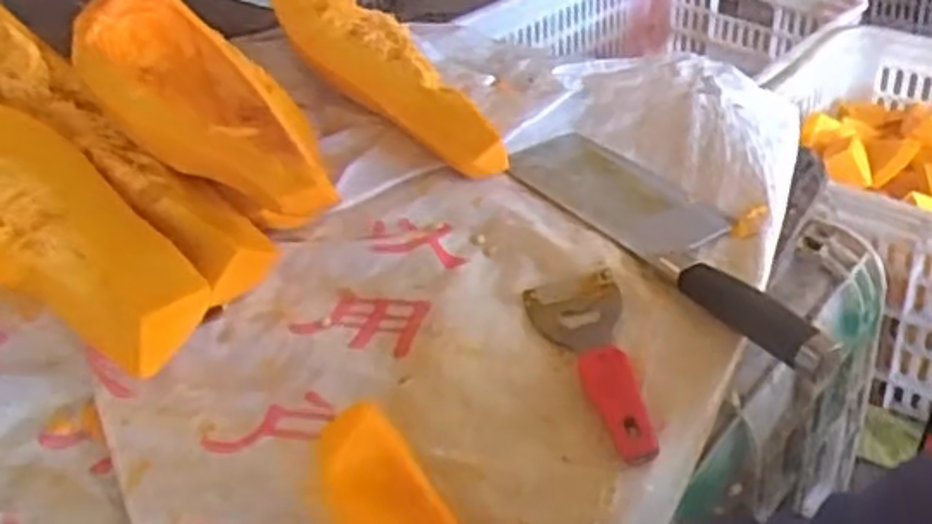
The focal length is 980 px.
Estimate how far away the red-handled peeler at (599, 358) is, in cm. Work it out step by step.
Edges: (582, 276), (632, 465)
Real size ≈ 11.4 cm
Size in the image = √((632 − 582)² + (465 − 276)²) = 196 px
Depth = focal length × real size / size in the image = 980 × 11.4 / 196 = 57.0 cm
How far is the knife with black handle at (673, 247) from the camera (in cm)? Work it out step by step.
Edges: (529, 147), (830, 353)
Real size ≈ 25.4 cm
Size in the image = √((830 − 529)² + (353 − 147)²) = 365 px
Depth = focal length × real size / size in the image = 980 × 25.4 / 365 = 68.2 cm
